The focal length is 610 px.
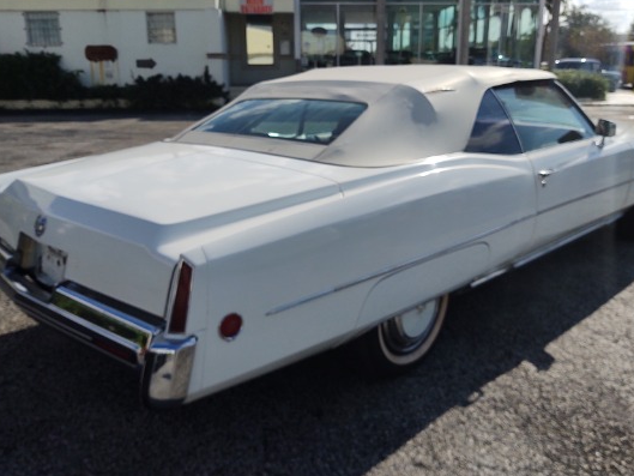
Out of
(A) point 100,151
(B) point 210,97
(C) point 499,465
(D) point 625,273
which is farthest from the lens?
(B) point 210,97

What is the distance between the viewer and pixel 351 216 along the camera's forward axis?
2.37 metres

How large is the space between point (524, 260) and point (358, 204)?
58.3 inches

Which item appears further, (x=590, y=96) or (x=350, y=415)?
(x=590, y=96)

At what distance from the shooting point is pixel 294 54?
23674 mm

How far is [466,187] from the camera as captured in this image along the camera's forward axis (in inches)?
112

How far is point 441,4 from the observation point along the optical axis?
22.3 m

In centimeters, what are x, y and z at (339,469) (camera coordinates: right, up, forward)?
(9, -88, 230)

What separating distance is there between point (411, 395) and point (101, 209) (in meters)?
1.58

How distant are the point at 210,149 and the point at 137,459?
5.26ft

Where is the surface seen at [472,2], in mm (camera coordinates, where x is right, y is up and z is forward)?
(5685, 8569, 22022)

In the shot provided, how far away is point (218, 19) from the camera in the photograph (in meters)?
20.1

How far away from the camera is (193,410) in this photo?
8.80ft

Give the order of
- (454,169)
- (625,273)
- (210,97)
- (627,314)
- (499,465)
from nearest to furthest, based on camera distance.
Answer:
(499,465) → (454,169) → (627,314) → (625,273) → (210,97)

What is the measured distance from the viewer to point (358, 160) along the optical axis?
9.10 ft

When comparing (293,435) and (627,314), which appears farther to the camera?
(627,314)

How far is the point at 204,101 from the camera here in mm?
20082

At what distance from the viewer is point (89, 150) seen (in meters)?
10.7

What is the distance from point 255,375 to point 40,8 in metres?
21.4

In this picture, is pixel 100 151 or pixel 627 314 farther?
pixel 100 151

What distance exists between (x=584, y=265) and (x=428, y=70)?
1968mm

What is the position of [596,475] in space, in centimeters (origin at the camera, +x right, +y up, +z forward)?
(104, -88, 225)

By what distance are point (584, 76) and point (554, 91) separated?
835 inches
